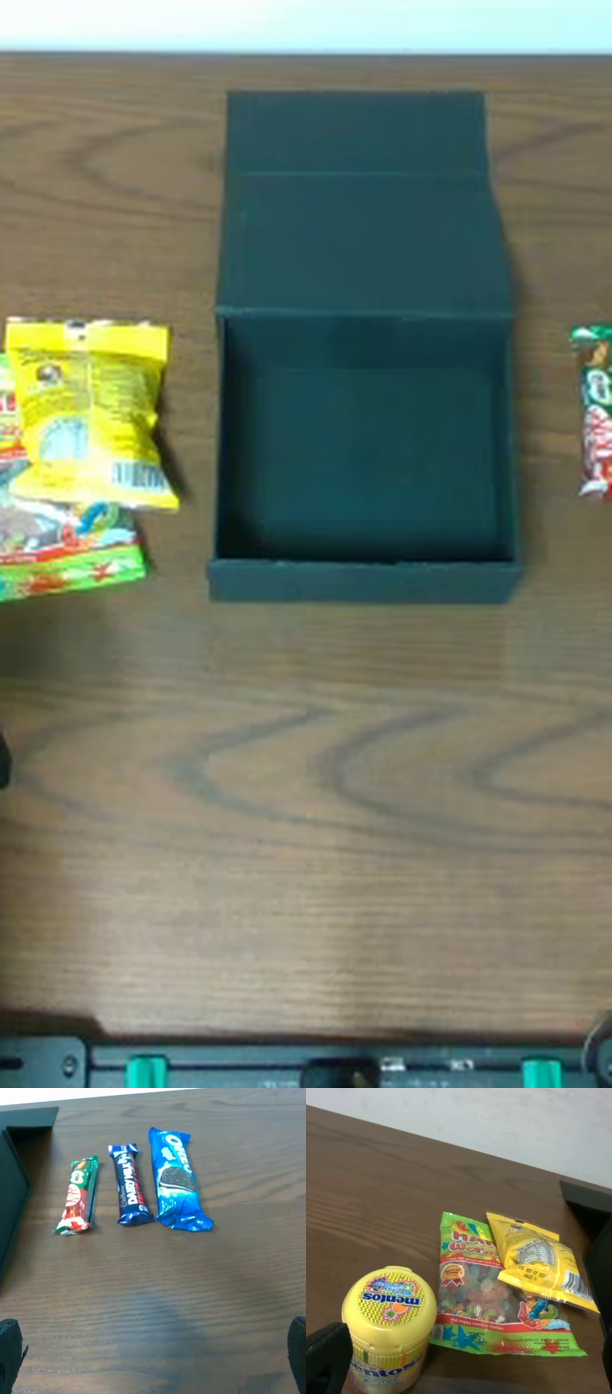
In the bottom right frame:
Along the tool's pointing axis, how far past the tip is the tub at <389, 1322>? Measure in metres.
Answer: Close to 0.051 metres.
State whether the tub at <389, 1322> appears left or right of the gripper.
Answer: Confirmed: left.
